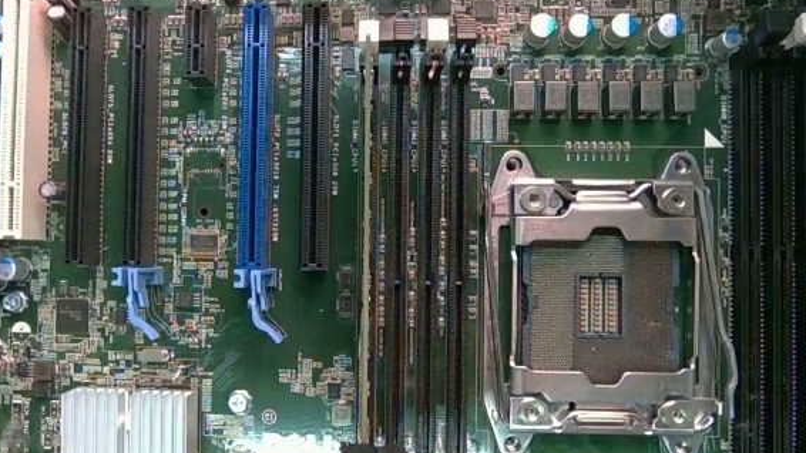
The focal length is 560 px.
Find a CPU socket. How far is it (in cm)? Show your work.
Pixel: (604, 334)
Edges: (608, 433), (610, 179)
Size in the image = √((610 − 608)² + (433 − 179)²) = 254 px
Actual size ≈ 8.4 cm
Depth = focal length × actual size ÷ size in the image = 560 × 8.4 ÷ 254 = 18.5 cm
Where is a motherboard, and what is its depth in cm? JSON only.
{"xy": [329, 175], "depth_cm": 19.7}
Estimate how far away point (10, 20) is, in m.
0.190
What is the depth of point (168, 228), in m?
0.200
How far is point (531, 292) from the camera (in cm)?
18.9
